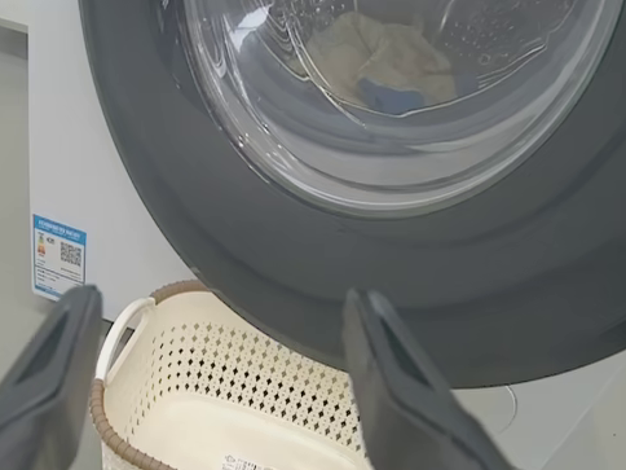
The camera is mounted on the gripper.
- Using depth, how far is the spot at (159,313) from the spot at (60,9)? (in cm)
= 28
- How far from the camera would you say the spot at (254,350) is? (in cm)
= 62
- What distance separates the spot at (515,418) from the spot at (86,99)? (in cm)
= 49
